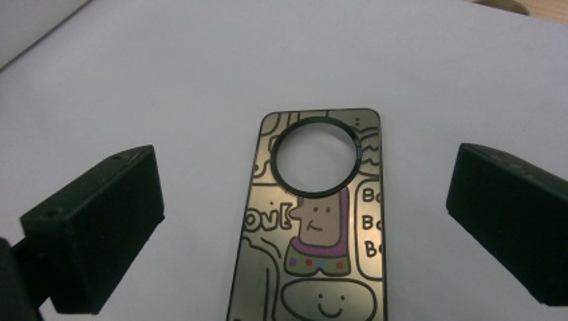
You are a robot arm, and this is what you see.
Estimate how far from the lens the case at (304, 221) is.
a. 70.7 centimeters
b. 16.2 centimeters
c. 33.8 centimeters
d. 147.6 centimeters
b

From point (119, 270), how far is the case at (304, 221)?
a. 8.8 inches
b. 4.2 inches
b

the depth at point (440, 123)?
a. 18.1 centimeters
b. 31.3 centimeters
a

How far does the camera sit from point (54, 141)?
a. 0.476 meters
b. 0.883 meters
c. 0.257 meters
c

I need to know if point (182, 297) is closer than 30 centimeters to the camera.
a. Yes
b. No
a

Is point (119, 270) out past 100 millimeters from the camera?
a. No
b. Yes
a

